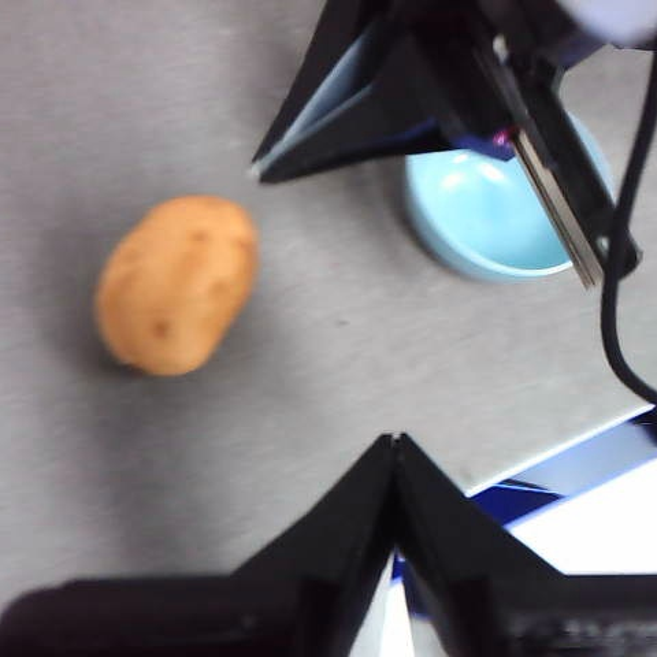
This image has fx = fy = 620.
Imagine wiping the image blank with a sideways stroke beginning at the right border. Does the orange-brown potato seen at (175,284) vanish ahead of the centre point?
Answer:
no
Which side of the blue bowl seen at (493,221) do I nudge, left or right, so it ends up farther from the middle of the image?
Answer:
left
